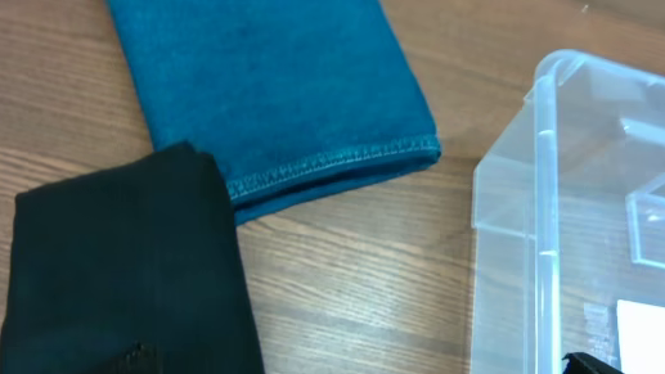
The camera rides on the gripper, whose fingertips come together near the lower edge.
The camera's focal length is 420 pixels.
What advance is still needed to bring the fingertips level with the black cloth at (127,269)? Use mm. Roughly 147mm
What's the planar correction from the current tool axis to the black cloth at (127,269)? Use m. 0.143m to the left, 0.069m down
